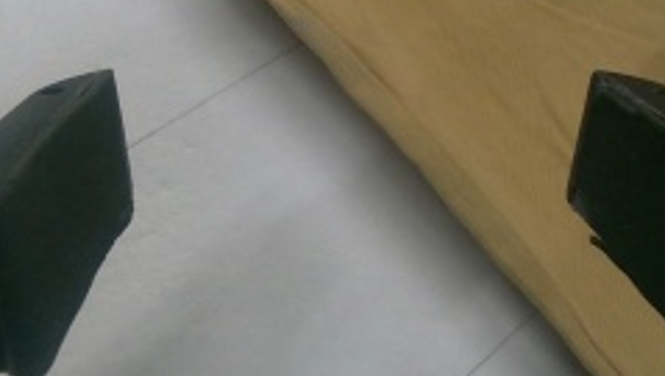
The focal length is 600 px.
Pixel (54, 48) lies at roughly 6.3 inches from the camera.
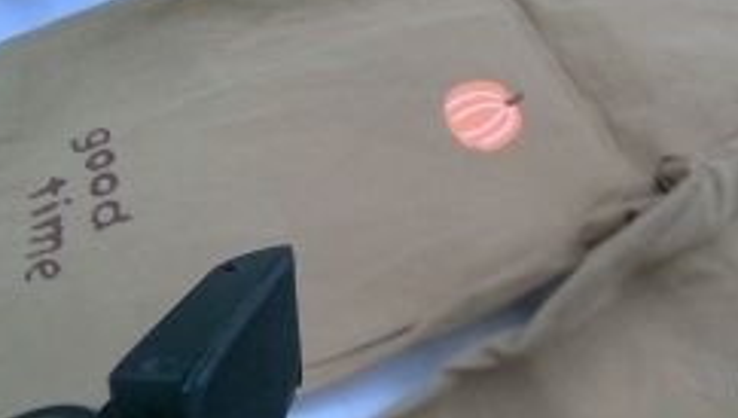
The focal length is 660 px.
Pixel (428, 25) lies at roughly 9.5 inches from the camera.
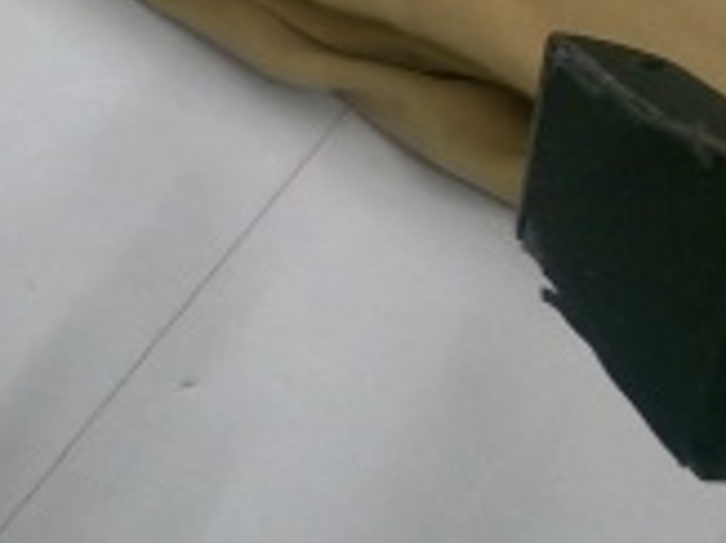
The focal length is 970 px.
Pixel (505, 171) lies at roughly 7.2 inches from the camera.
